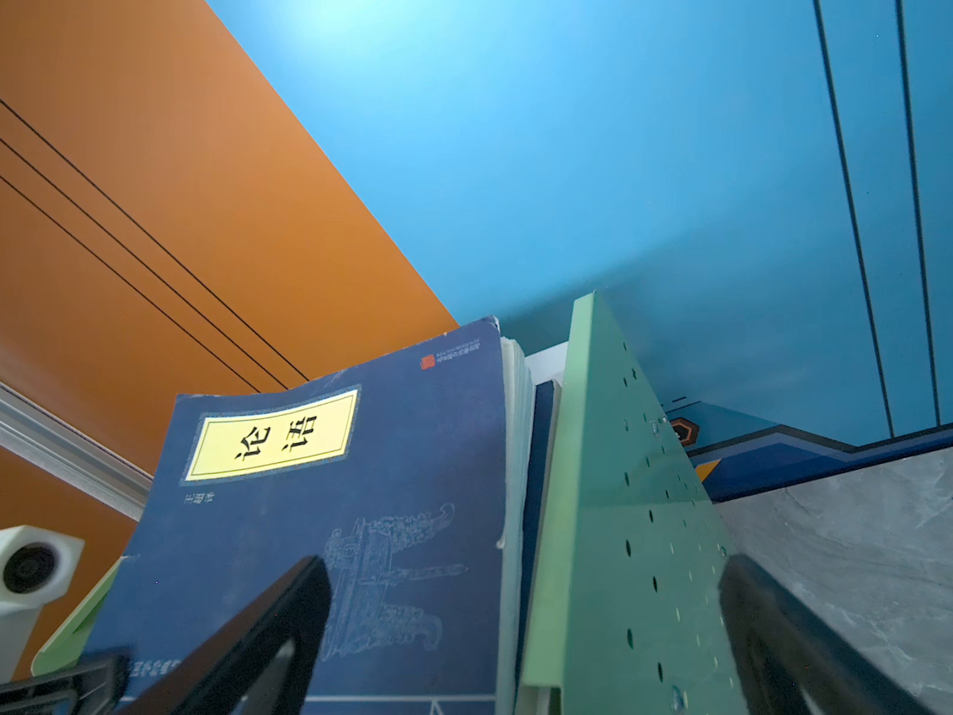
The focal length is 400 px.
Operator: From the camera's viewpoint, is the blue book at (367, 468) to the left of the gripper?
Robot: Yes
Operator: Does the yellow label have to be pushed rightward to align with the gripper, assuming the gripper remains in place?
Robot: Yes
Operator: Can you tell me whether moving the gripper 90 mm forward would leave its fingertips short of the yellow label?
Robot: Yes
